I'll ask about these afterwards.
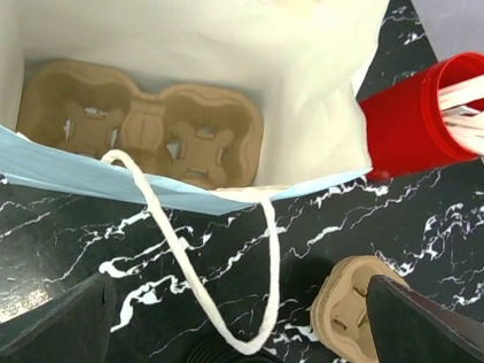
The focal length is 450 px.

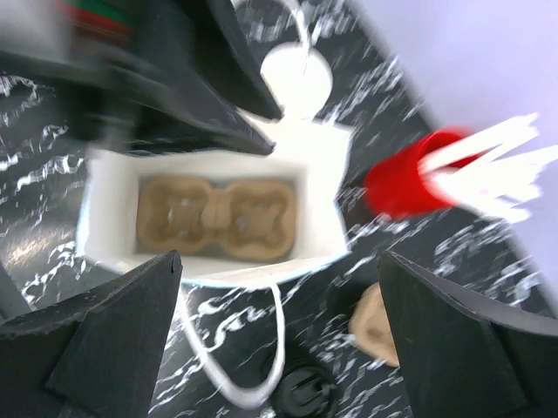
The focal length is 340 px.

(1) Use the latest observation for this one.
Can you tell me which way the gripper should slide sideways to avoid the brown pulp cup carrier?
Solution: Right
